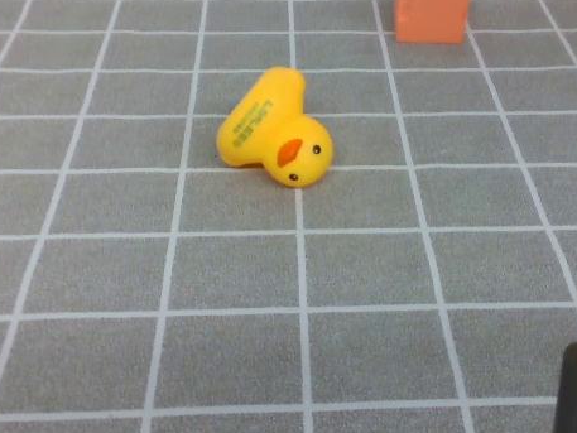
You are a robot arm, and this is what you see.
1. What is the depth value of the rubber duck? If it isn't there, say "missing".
30.8 cm
